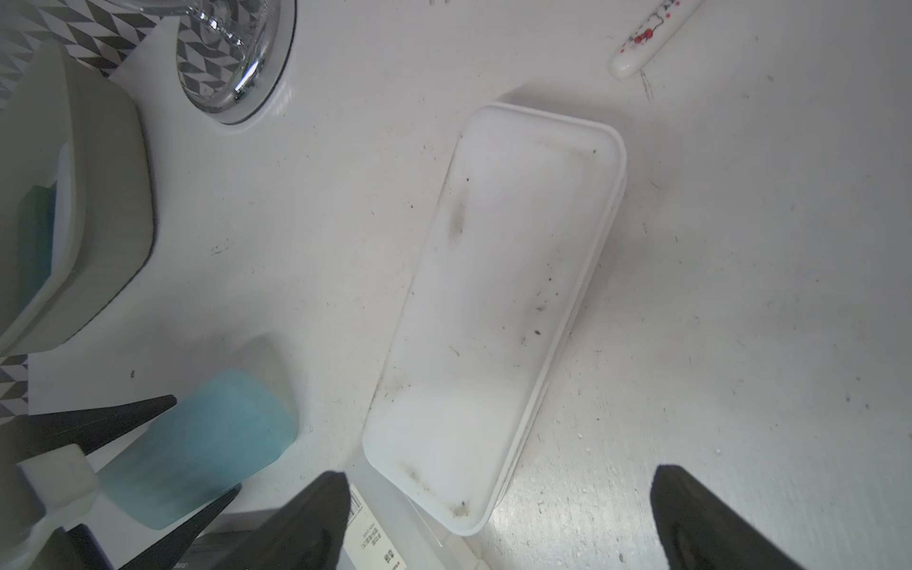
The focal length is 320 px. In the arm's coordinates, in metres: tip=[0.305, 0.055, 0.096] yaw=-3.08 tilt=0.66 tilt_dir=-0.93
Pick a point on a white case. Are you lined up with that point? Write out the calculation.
White case: pixel (504, 296)
Where the gripper would land if it went straight down: (532, 417)
Error right in the picture ≈ -0.013 m
Error up in the picture ≈ 0.055 m
Picture right, in the arm's axes = (cos(yaw), sin(yaw)) = (cos(-3.08), sin(-3.08)) = (-0.998, -0.062)
Picture up, in the arm's axes = (-sin(yaw), cos(yaw)) = (0.062, -0.998)
Move = error right · picture right + error up · picture up = -0.013 · (-0.998, -0.062) + 0.055 · (0.062, -0.998) = (0.016, -0.054) m
Goal = tip + move = (0.305, 0.055) + (0.016, -0.054) = (0.321, 0.001) m
Distance to move = √(0.016² + (-0.054)²) = 0.056 m
Lined up (within 0.02 m)? 0.056 ≥ 0.02, so no
